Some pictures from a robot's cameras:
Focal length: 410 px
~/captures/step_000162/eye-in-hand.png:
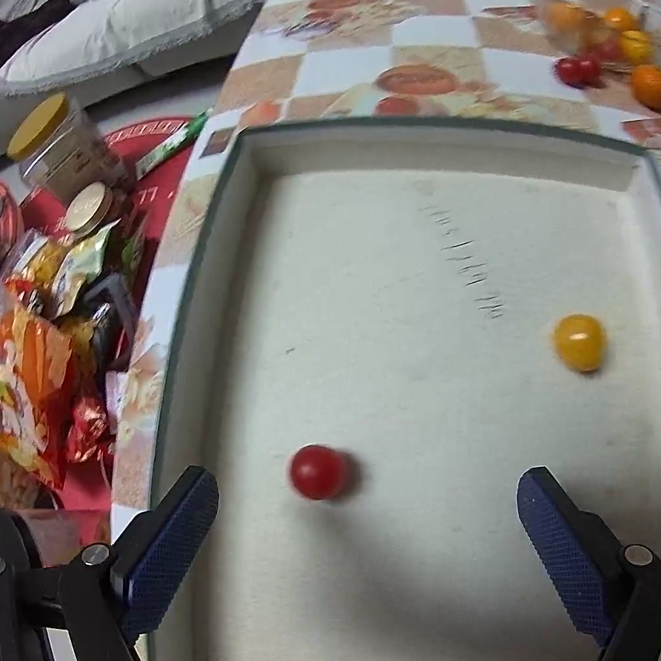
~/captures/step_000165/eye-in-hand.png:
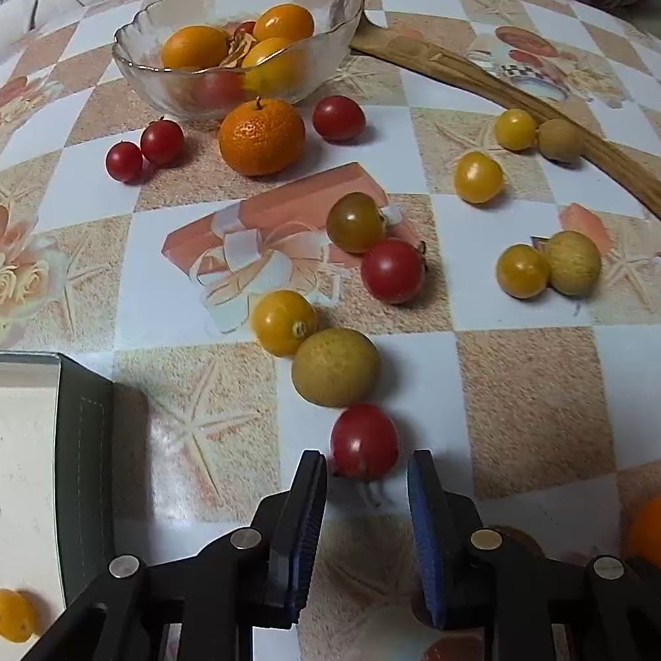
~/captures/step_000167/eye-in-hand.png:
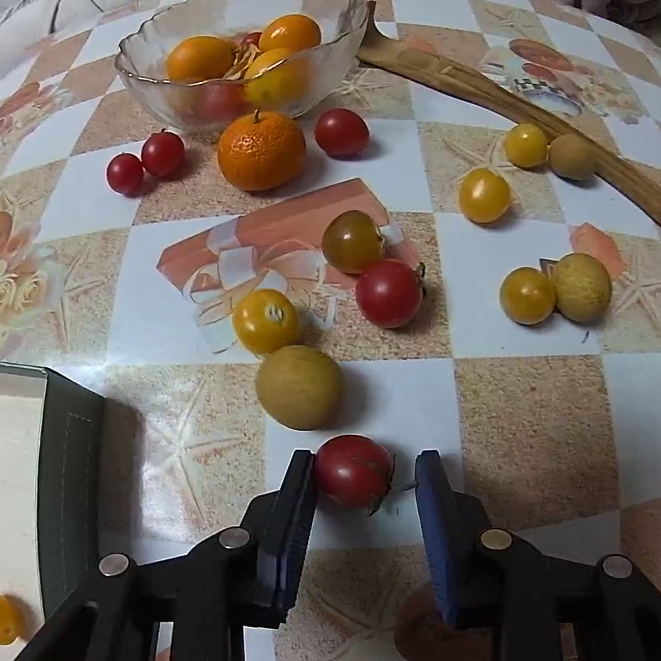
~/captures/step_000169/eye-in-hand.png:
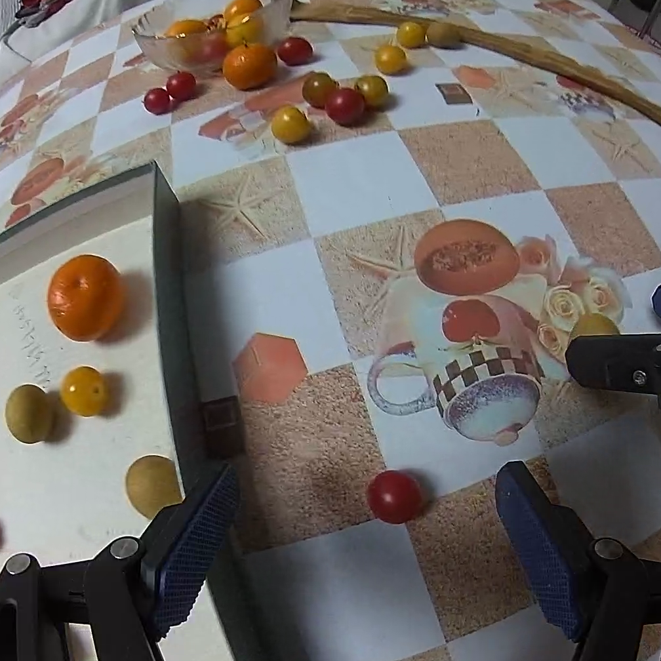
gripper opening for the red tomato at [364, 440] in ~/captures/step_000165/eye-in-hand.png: 2.2 cm
